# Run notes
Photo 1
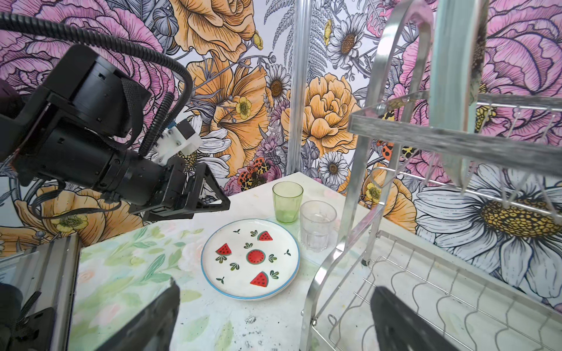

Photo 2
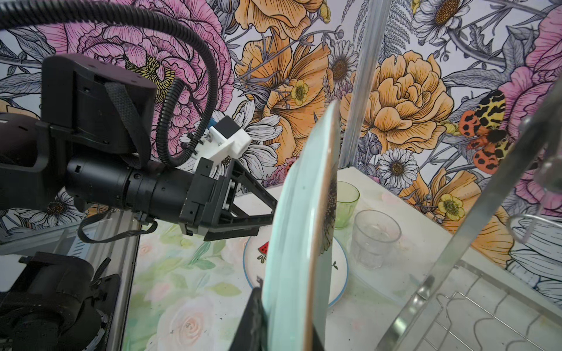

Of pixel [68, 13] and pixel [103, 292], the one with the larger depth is pixel [103, 292].
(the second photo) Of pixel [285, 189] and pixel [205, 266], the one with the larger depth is pixel [205, 266].
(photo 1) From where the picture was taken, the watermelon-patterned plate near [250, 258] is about 42 centimetres away.
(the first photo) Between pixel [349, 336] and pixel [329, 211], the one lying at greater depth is pixel [329, 211].
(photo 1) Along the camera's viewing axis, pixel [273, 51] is 64 centimetres out.
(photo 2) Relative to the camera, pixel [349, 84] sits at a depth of 64 centimetres.
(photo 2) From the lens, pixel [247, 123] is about 57 centimetres away.
